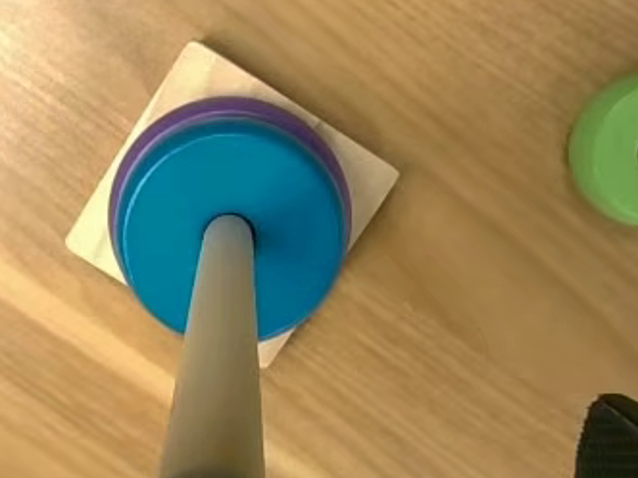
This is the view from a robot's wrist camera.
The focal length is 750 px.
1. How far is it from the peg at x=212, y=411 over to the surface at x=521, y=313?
0.210 metres
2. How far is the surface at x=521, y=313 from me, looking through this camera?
0.295 metres
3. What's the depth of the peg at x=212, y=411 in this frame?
0.105 metres
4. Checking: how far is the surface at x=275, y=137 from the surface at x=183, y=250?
0.042 metres
